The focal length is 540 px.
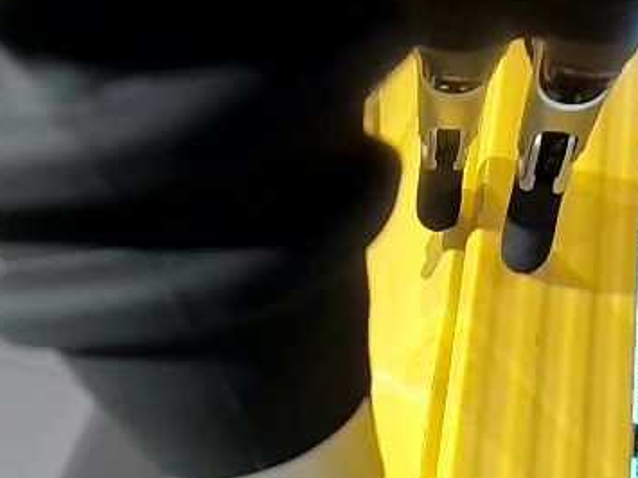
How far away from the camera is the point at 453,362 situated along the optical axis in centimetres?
16.1

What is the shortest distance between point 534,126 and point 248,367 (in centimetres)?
9.7

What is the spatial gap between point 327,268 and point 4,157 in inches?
1.26

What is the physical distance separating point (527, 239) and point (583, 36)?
0.082 meters

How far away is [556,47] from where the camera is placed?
104mm

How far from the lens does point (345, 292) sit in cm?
6.9

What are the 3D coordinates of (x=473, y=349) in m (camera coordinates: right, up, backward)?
(0.047, -0.033, -0.159)

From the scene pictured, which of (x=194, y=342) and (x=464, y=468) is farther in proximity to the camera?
(x=464, y=468)

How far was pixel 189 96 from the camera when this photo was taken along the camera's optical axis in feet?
0.172

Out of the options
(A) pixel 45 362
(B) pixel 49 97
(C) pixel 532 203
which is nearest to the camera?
(B) pixel 49 97

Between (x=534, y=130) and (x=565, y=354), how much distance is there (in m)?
0.071

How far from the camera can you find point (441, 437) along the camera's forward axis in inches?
6.24

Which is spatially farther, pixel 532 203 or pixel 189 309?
pixel 532 203

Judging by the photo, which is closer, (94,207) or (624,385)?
(94,207)

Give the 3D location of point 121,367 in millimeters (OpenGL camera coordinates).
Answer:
(-23, -16, -69)

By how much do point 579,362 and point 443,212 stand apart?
6.3cm

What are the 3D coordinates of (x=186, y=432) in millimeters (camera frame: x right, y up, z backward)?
(-17, -25, -73)

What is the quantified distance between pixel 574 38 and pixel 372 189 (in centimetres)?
4.0

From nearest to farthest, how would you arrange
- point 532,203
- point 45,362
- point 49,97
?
point 49,97 < point 532,203 < point 45,362

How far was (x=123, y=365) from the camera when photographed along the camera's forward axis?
0.069m

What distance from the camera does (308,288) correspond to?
0.213 feet

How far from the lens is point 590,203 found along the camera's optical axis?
17.5 cm

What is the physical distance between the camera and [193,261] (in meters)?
0.061
